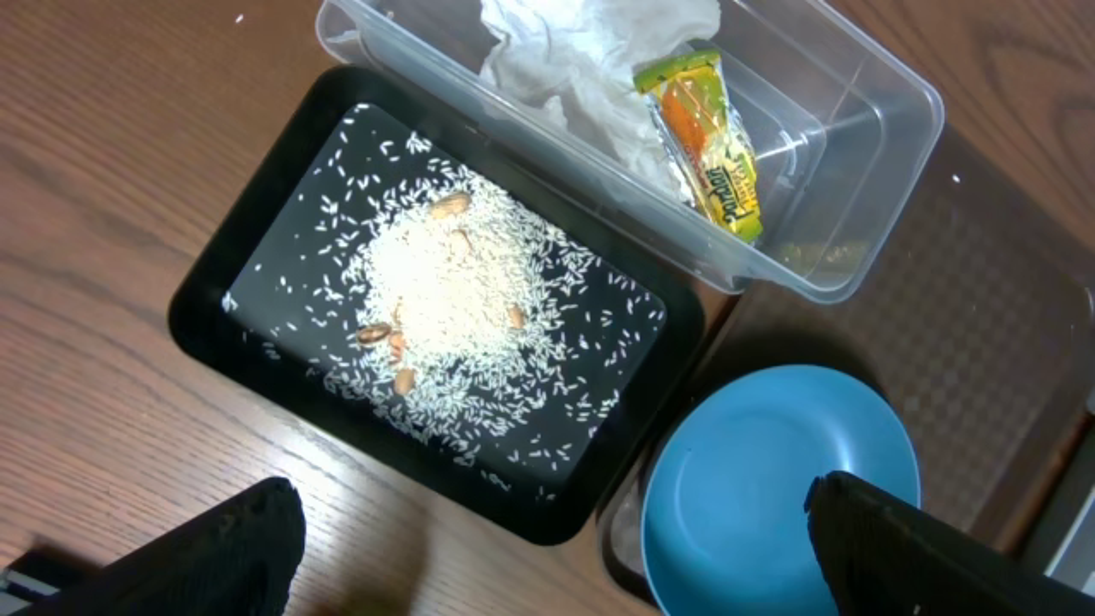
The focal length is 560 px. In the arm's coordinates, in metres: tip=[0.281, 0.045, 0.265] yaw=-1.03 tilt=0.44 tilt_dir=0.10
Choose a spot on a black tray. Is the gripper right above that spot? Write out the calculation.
Black tray: at (233, 348)
Where the gripper would land: (466, 337)
Offset right in the picture ≈ -0.139 m
Offset up in the picture ≈ -0.006 m
Picture right, in the arm's axes = (cos(yaw), sin(yaw)) = (cos(-1.03), sin(-1.03)) = (0.515, -0.857)
Picture up, in the arm's axes = (-sin(yaw), cos(yaw)) = (0.857, 0.515)
Move = offset right * picture right + offset up * picture up = -0.139 * (0.515, -0.857) + (-0.006) * (0.857, 0.515) = (-0.077, 0.116) m
Target = tip + move = (0.281, 0.045) + (-0.077, 0.116) = (0.204, 0.161) m
Length of the move = sqrt((-0.077)^2 + 0.116^2) = 0.139 m
Lined up (within 0.02 m)? 0.139 >= 0.02, so no
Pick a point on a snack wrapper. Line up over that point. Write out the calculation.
Snack wrapper: at (681, 88)
Where the gripper would land: (466, 337)
Offset right in the picture ≈ 0.124 m
Offset up in the picture ≈ 0.153 m
Picture right, in the arm's axes = (cos(yaw), sin(yaw)) = (cos(-1.03), sin(-1.03)) = (0.515, -0.857)
Picture up, in the arm's axes = (-sin(yaw), cos(yaw)) = (0.857, 0.515)
Move = offset right * picture right + offset up * picture up = 0.124 * (0.515, -0.857) + 0.153 * (0.857, 0.515) = (0.195, -0.027) m
Target = tip + move = (0.281, 0.045) + (0.195, -0.027) = (0.476, 0.018) m
Length of the move = sqrt(0.195^2 + (-0.027)^2) = 0.197 m
Lined up to begin with (within 0.02 m)? 0.197 >= 0.02, so no
